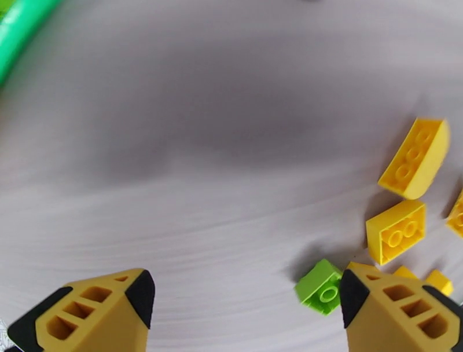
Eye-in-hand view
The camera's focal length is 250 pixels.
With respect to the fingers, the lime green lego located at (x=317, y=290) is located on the right.
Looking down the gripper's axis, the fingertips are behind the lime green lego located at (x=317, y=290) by 3.4 cm.
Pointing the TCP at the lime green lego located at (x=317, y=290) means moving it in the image down.
